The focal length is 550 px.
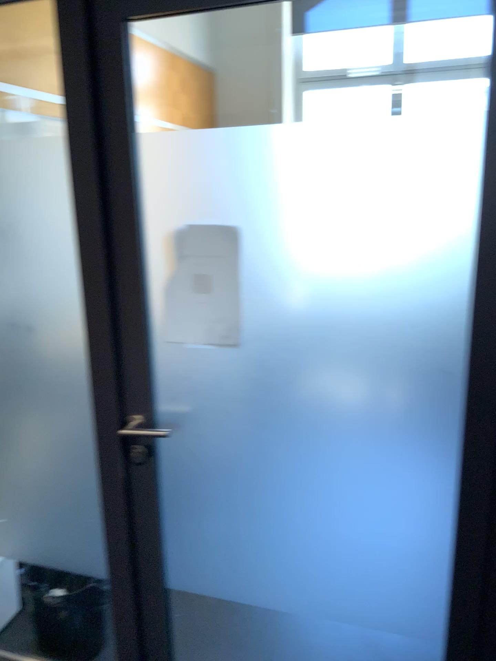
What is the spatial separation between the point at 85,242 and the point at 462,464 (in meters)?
1.04

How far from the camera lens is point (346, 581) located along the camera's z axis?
55.6 inches

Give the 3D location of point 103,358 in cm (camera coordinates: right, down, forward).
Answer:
(-37, 9, 143)

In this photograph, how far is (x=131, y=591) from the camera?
5.36ft

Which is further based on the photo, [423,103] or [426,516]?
[426,516]

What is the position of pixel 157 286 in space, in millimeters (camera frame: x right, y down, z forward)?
(-224, -92, 1388)

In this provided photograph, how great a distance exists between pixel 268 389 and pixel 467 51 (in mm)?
826

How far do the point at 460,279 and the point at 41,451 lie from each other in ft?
4.07

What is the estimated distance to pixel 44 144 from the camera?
1.38 metres

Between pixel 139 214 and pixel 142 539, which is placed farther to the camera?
pixel 142 539

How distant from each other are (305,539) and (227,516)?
21cm

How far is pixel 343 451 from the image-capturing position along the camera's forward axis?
1328 millimetres

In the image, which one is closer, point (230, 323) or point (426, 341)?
point (426, 341)

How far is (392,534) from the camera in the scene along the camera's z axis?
134 centimetres

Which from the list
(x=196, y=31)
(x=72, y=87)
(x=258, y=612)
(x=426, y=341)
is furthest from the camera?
(x=196, y=31)

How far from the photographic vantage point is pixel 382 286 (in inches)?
47.6

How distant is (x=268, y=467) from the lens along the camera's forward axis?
4.61ft

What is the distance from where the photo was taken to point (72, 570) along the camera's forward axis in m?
1.76

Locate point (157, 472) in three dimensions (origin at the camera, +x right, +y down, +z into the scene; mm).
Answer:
(-244, 408, 1513)

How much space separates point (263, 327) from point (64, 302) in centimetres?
55

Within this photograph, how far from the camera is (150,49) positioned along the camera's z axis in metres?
3.77

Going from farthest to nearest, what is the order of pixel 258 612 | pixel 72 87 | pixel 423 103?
pixel 258 612 > pixel 72 87 > pixel 423 103

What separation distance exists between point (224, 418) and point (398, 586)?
591 mm
